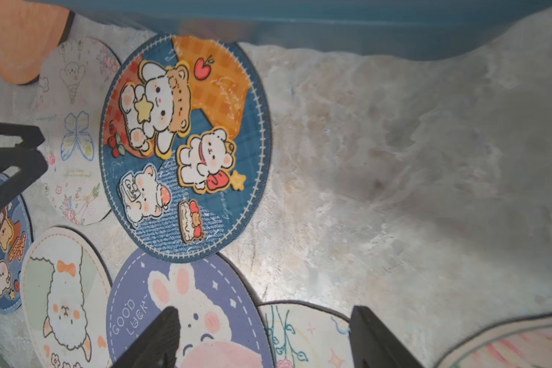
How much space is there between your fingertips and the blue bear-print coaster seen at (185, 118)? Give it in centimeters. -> 16.4 centimeters
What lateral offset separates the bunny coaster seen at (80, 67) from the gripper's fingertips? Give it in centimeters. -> Left: 20.2 centimeters
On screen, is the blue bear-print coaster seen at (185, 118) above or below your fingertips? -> Above
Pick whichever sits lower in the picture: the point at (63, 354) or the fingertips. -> The point at (63, 354)
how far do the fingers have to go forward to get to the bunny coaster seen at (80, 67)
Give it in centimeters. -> 22.3 centimeters
